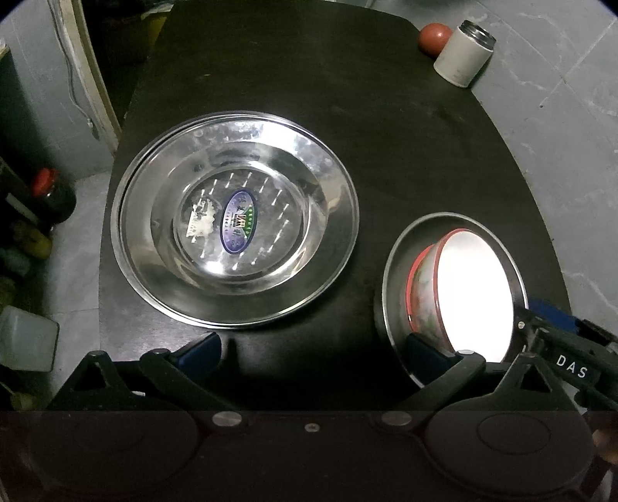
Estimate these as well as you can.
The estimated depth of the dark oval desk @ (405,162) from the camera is 26.6 cm.
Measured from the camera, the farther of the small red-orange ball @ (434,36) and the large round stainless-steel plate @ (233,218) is the small red-orange ball.
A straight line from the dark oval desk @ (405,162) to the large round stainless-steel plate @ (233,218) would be 17.8 cm long.
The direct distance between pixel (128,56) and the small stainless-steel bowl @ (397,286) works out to 199.2 cm.
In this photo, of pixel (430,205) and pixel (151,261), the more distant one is pixel (430,205).
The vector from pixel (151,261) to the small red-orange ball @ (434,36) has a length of 51.6 cm.
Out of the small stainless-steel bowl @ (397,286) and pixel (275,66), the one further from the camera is pixel (275,66).
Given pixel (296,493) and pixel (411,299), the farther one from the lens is pixel (411,299).
